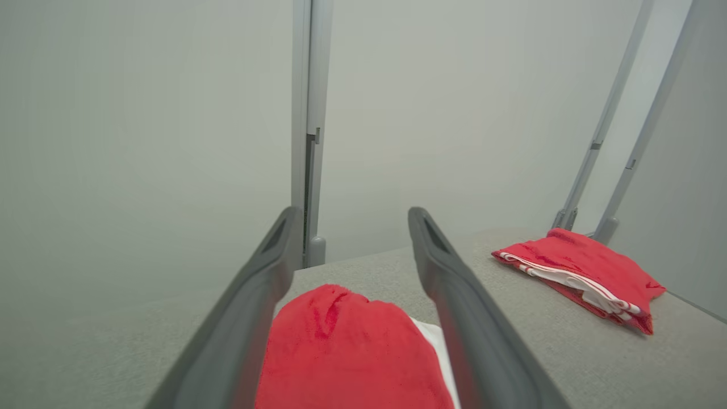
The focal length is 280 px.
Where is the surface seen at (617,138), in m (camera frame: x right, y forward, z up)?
(0.914, 0.971, 0.213)

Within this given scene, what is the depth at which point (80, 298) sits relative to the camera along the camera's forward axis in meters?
0.440

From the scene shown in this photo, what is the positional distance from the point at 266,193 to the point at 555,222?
1050mm

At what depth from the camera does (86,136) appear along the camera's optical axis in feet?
1.235

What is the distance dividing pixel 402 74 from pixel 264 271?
22.44 inches

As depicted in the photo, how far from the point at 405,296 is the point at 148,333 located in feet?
0.897

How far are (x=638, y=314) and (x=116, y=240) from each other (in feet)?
2.419

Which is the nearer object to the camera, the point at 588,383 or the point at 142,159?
the point at 588,383

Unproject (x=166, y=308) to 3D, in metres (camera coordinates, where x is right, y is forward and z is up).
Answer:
(-0.218, 0.299, -0.122)

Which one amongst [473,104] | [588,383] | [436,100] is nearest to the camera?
[588,383]

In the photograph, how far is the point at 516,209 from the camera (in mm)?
888

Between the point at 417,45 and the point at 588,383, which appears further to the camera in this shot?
the point at 417,45

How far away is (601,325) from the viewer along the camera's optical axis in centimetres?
32.9

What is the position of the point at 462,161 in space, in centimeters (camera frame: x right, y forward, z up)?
(25.8, 72.7, 9.5)

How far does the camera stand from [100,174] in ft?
1.309

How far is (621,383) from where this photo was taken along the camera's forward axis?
0.253 meters

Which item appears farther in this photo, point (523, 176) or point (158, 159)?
point (523, 176)

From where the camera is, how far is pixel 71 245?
16.12 inches

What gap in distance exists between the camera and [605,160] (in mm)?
1003

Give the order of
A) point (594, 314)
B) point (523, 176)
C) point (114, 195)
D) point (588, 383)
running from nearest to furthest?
point (588, 383) < point (594, 314) < point (114, 195) < point (523, 176)

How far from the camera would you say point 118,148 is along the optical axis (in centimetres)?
39.8

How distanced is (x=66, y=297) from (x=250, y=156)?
379mm

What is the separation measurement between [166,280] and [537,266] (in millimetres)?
623
